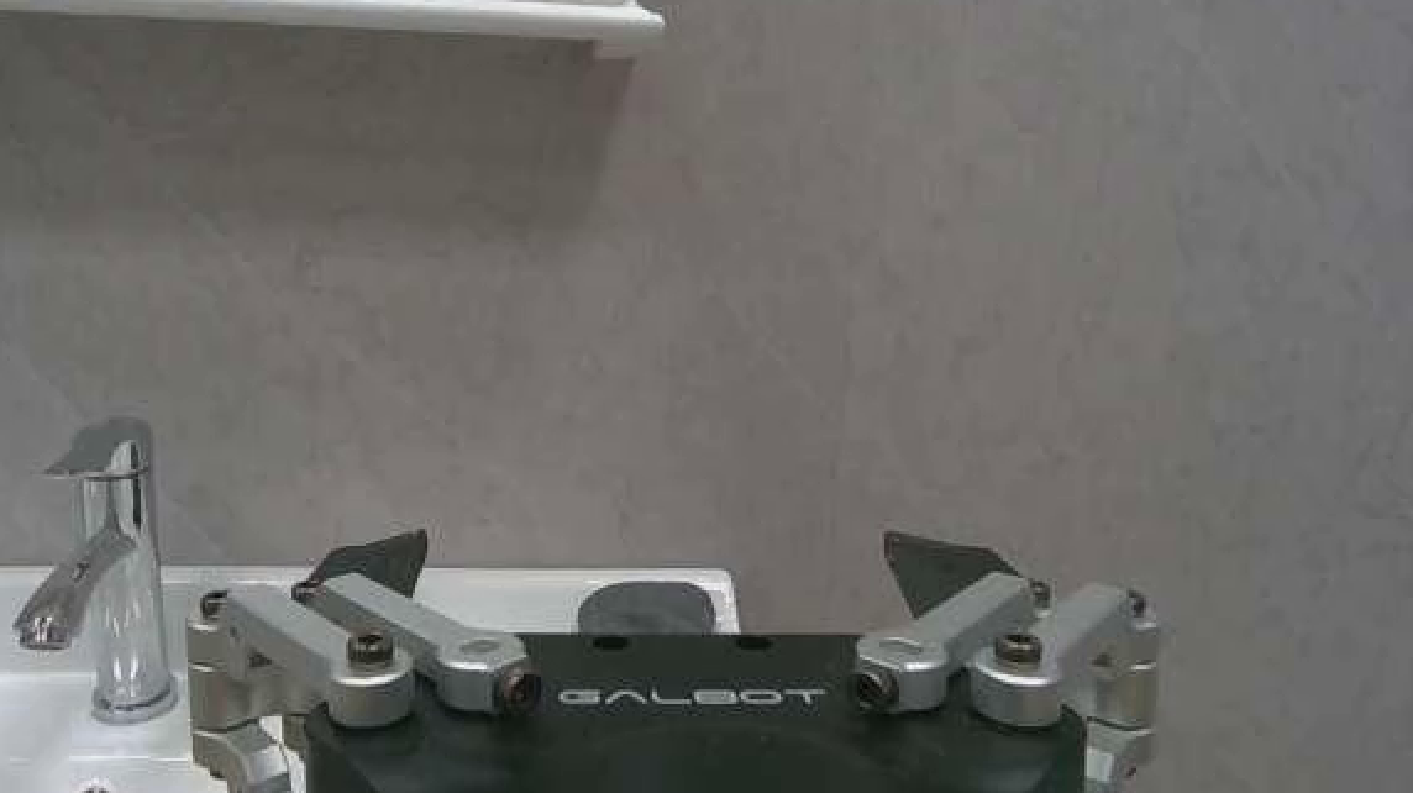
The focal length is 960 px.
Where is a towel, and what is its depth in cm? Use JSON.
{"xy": [648, 604], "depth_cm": 63.5}
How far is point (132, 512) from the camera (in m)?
0.571
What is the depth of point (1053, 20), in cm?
65.9
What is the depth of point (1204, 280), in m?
0.701
